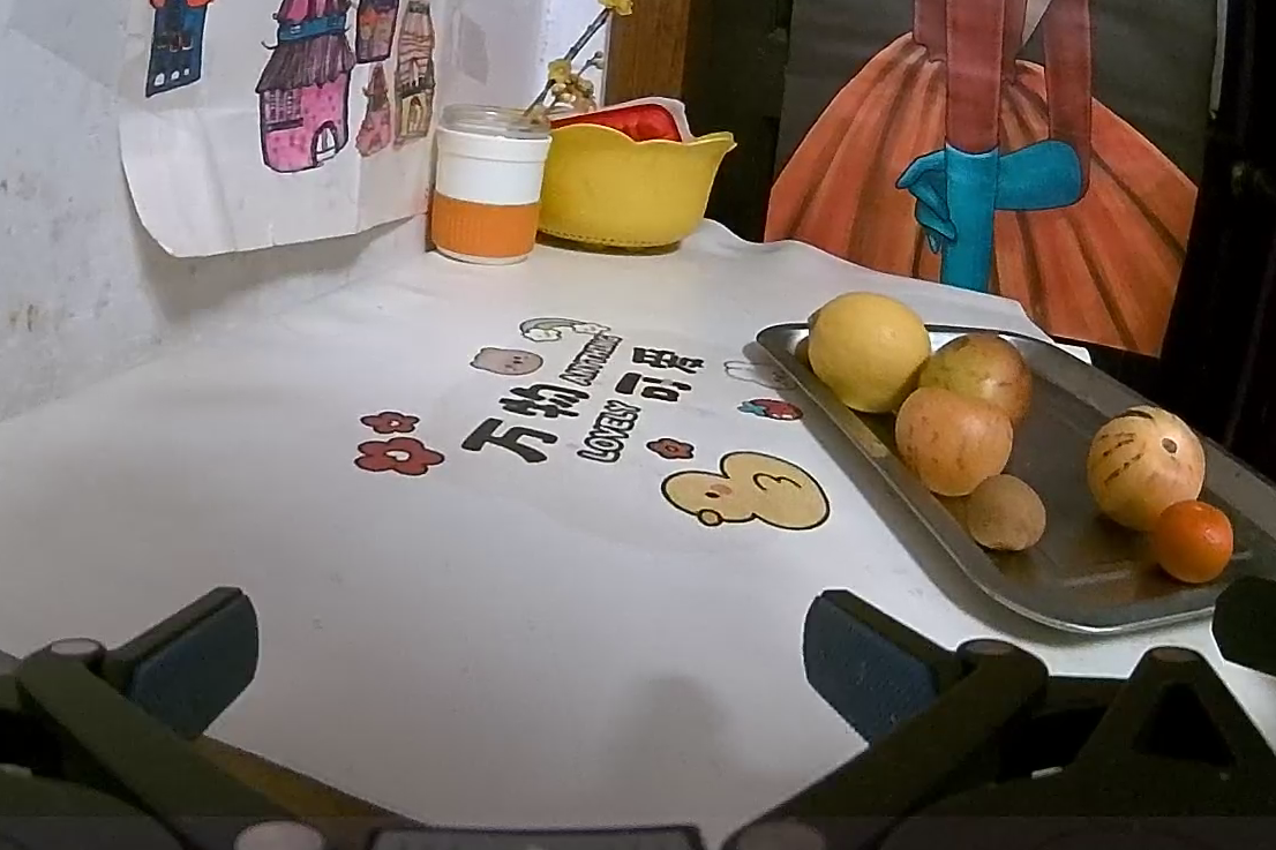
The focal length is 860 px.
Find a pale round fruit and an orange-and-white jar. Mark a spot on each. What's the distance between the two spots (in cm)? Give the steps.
Pale round fruit: pixel (1143, 465), depth ≈ 26.2 cm
Orange-and-white jar: pixel (485, 200), depth ≈ 59.7 cm
Difference in the image plane ≈ 31.0 cm
Depth difference = 59.7 - 26.2 = 33.5 cm
Straight-line distance = √(difference in the image plane² + depth difference²) = √(31.0² + 33.5²) = 45.6 cm
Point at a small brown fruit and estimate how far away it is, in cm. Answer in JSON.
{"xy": [1006, 512], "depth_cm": 26.2}
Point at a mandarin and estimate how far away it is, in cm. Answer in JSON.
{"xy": [1191, 540], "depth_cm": 23.1}
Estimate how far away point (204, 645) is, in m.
0.11
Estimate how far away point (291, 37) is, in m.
0.40
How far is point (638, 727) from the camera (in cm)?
18.1
